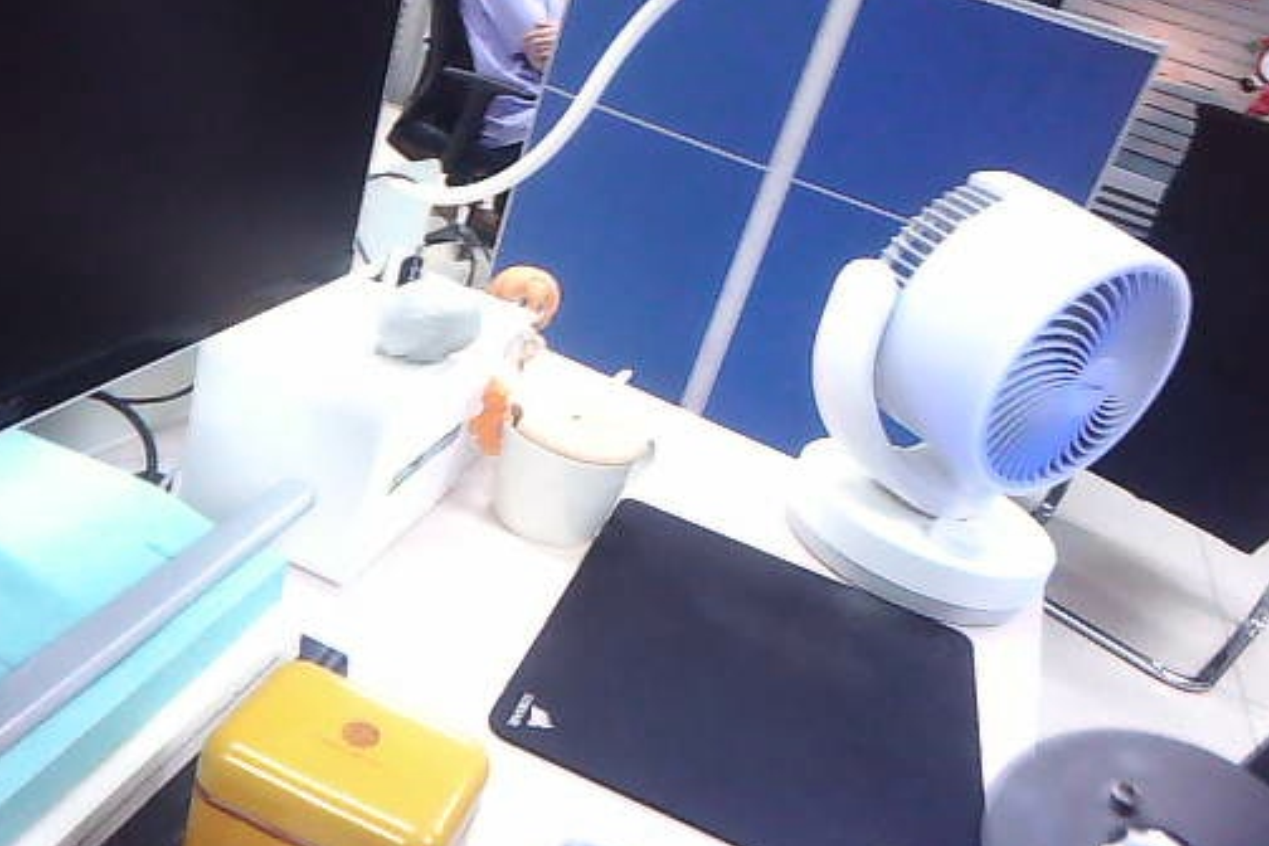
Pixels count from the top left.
Which horizontal direction in the frame leads the yellow tin at (331, 812) to the white fan at (1013, 328)?
(1) right
(2) left
-> (1)
How does the white fan at (1013, 328) compare with the yellow tin at (331, 812) in distance from the camera? Select closer or farther.
(1) closer
(2) farther
-> (2)
Is the white fan at (1013, 328) too wide to go between the gripper's fingers at their full opening of 10 centimeters?
(1) No
(2) Yes
-> (2)
In the wrist camera image, which vertical direction is the white fan at (1013, 328) from the yellow tin at (331, 812)? Select down or up.
(1) up
(2) down
-> (1)
